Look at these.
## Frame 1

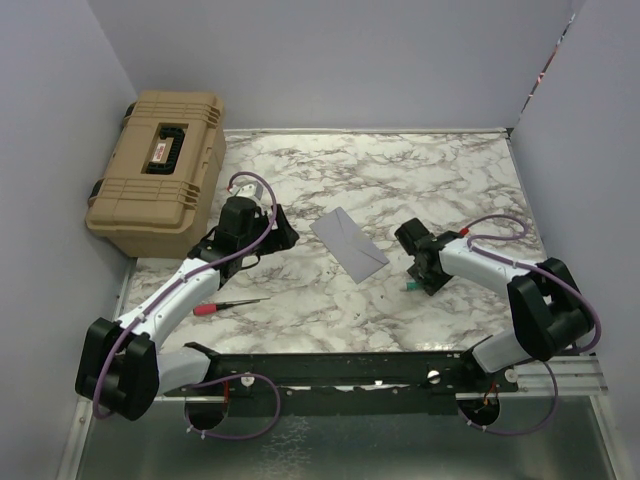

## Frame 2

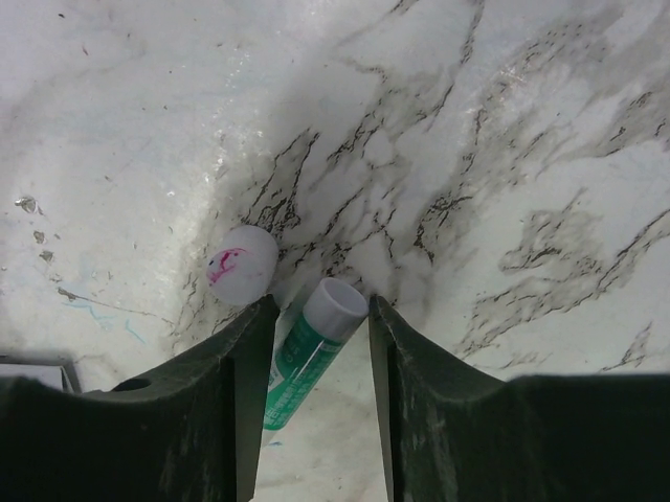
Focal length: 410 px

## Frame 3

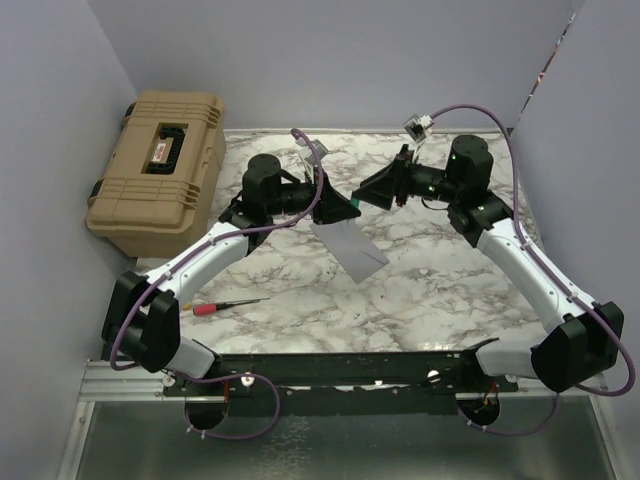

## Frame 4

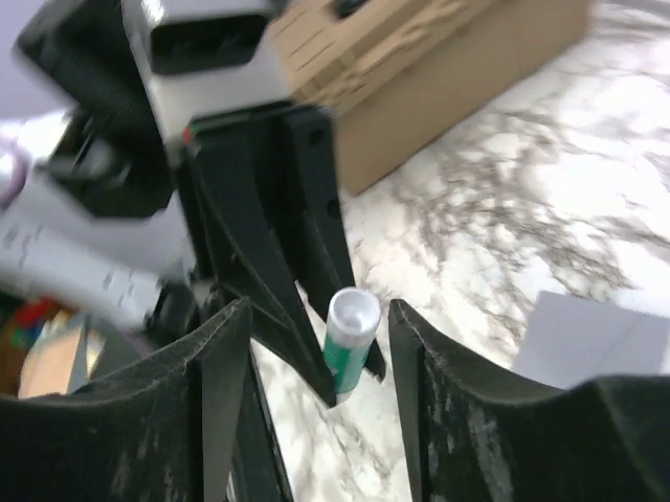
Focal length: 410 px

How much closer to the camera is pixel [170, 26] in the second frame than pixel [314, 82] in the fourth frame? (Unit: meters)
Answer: 0.368 meters
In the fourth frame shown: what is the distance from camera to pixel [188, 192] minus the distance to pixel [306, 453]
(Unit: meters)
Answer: -0.297 meters
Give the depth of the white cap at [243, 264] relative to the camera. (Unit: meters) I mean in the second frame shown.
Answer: 0.126 meters
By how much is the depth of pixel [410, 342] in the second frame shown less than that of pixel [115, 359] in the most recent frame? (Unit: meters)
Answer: 0.673 meters
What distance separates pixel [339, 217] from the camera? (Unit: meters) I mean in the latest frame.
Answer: 0.192 meters
